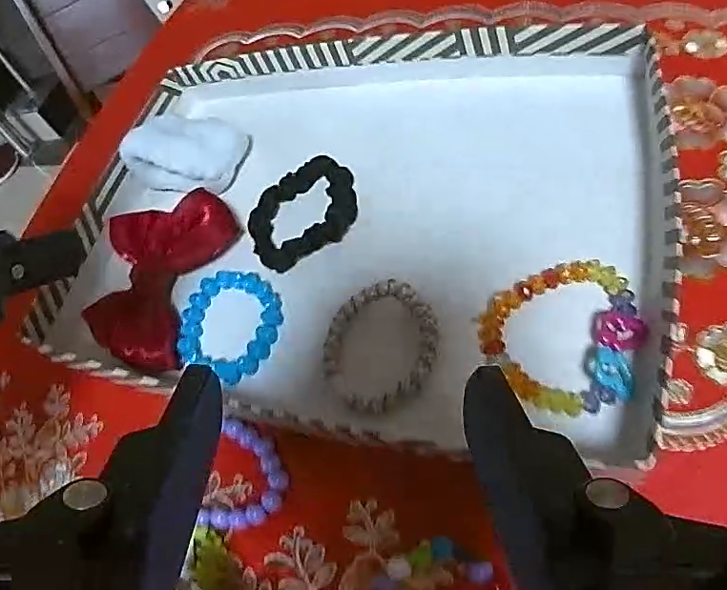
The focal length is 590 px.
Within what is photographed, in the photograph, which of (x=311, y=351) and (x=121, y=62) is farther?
(x=121, y=62)

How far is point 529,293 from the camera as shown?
252 millimetres

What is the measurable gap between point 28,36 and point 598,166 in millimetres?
2462

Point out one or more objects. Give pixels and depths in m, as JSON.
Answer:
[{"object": "bow", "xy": [159, 290], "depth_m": 0.314}]

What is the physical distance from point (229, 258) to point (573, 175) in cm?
19.1

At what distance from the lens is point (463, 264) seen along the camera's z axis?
0.274 metres

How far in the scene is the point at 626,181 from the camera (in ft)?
0.871

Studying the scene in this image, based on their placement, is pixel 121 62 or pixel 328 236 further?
pixel 121 62

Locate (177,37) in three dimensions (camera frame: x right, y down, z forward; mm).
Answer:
(-177, -244, 505)

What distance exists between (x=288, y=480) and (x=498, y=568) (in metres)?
0.097

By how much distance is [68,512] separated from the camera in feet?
0.249

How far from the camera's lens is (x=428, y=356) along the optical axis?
254 mm

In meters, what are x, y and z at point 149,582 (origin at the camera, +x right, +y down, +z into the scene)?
(-0.030, 0.042, 0.074)

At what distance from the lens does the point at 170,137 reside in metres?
0.344

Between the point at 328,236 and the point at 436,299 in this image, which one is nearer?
the point at 436,299

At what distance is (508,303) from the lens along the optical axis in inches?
9.98

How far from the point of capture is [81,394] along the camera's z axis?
31.5cm

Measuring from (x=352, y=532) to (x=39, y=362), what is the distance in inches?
9.38
